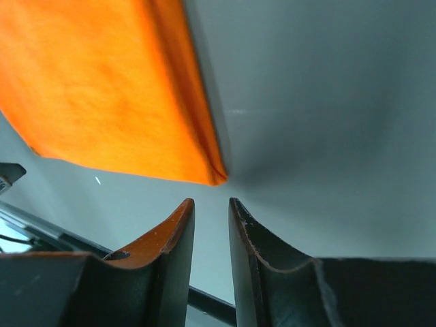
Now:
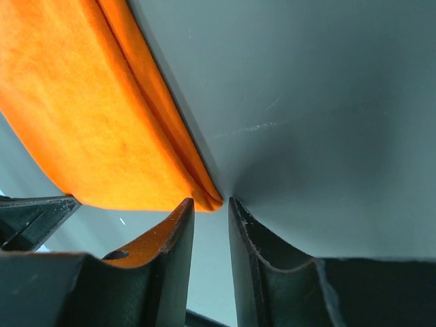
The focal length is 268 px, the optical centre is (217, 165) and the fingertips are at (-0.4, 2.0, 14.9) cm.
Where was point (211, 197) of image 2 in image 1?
[217, 172]
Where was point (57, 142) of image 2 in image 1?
[32, 83]
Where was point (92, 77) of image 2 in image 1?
[100, 18]
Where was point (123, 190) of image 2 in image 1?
[114, 150]
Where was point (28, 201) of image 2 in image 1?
out of view
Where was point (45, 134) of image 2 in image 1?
[15, 72]
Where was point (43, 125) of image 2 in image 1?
[15, 60]
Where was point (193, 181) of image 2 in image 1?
[203, 154]
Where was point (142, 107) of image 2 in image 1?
[164, 68]
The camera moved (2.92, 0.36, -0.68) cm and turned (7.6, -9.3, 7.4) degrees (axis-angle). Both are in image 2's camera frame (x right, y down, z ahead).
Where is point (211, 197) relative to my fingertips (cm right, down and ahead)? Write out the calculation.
In image 1: (217, 172)
Lens distortion: small
Without the rotation = (217, 172) rotated by (-7.6, 9.3, -7.4) degrees = (264, 205)
Parallax in x = 264 - 211 = 53 px
Pixels from centre = 264 - 217 = 47 px
Depth = (focal length × move right - pixels from centre × move ahead) / parallax = (268 × 2.92 - 47 × (-0.68)) / 53 = (782.56 - (-31.96)) / 53 = 814.52 / 53 = 15.4 cm
Right of the camera = (x - centre x) × depth / focal length = (211 - 217) × 15.4 / 268 = -0.3 cm
Down from the camera = (y - centre y) × depth / focal length = (197 - 165) × 15.4 / 268 = 1.8 cm
From the fingertips = (right, down, depth) - fingertips = (-0.3, 1.8, 15.4) - (-0.4, 2.0, 14.9) = (0.1, -0.2, 0.5) cm
Is that point where the fingertips would close? yes
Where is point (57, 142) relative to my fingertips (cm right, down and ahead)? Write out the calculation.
In image 1: (32, 83)
Lens distortion: small
Without the rotation = (32, 83) rotated by (-7.6, 9.3, -7.4) degrees = (88, 145)
Parallax in x = 88 - 57 = 31 px
Pixels from centre = 88 - 217 = -129 px
Depth = (focal length × move right - pixels from centre × move ahead) / parallax = (268 × 2.92 - (-129) × (-0.68)) / 31 = (782.56 - 87.72) / 31 = 694.84 / 31 = 22.4 cm
Right of the camera ≈ -13.6 cm
Down from the camera ≈ -2.0 cm
From the fingertips = (right, down, depth) - fingertips = (-13.6, -2.0, 22.4) - (-0.4, 2.0, 14.9) = (-13.2, -4.0, 7.5) cm
Is that point where the fingertips would close? no
